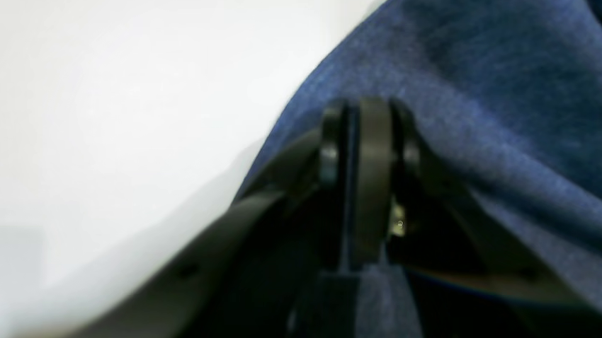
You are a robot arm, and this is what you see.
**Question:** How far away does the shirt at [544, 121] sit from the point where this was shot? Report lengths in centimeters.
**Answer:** It's roughly 13.3 centimeters from the lens.

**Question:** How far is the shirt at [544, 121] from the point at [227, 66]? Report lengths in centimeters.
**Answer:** Around 12.5 centimeters.

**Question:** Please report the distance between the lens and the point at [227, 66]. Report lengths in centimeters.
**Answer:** Looks like 15.7 centimeters.

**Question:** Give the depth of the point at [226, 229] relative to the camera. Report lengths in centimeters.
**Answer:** About 7.4 centimeters from the camera.

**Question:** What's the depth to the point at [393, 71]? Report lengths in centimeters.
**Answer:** Approximately 13.5 centimeters.

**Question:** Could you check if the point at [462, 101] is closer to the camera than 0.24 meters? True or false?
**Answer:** True

